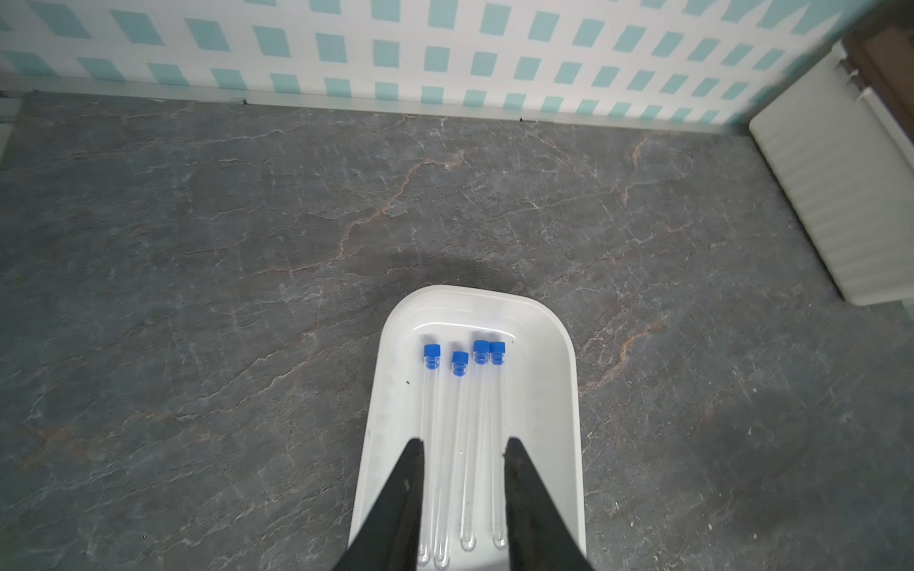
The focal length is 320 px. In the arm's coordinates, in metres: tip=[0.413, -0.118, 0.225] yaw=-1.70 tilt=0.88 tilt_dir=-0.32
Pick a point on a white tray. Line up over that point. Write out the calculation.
White tray: at (449, 316)
Spot straight below the gripper: (408, 430)
Offset right in the picture ≈ 0.031 m
Offset up in the picture ≈ 0.093 m
Picture right, in the arm's axes = (cos(yaw), sin(yaw)) = (cos(-1.70), sin(-1.70)) = (-0.129, -0.992)
Picture up, in the arm's axes = (-sin(yaw), cos(yaw)) = (0.992, -0.129)
Move = offset right × picture right + offset up × picture up = 0.031 × (-0.129, -0.992) + 0.093 × (0.992, -0.129) = (0.088, -0.043) m
New position = tip + move = (0.413, -0.118) + (0.088, -0.043) = (0.501, -0.161) m
Length of the move = √(0.088² + (-0.043)²) = 0.098 m
Lined up before moving (within 0.02 m)? 0.098 ≥ 0.02, so no
